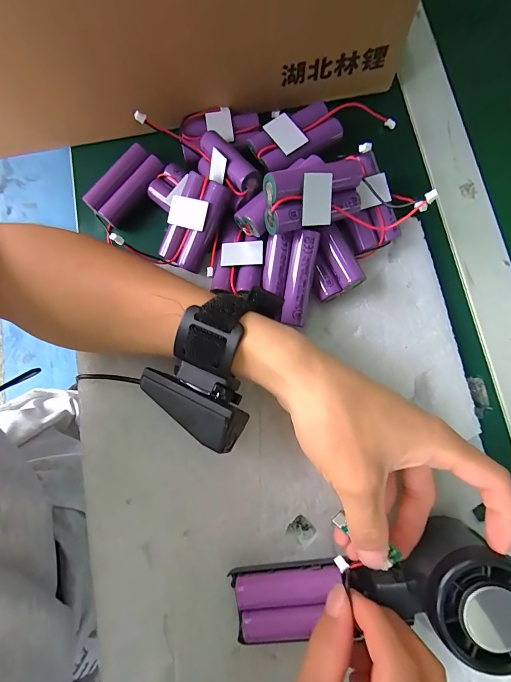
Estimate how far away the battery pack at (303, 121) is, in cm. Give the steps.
Edge pixels: (259, 162), (337, 120)
True size ≈ 6.6 cm
Size in pixels = √((337 − 259)² + (162 − 120)²) = 89 px
Focal length ≈ 330 px
Distance = focal length × true size ÷ size in pixels = 330 × 6.6 ÷ 89 = 24.5 cm
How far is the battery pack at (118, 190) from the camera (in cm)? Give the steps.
Edge pixels: (154, 154), (99, 216)
True size ≈ 6.8 cm
Size in pixels = √((154 − 99)² + (216 − 154)²) = 83 px
Distance = focal length × true size ÷ size in pixels = 330 × 6.8 ÷ 83 = 27.0 cm
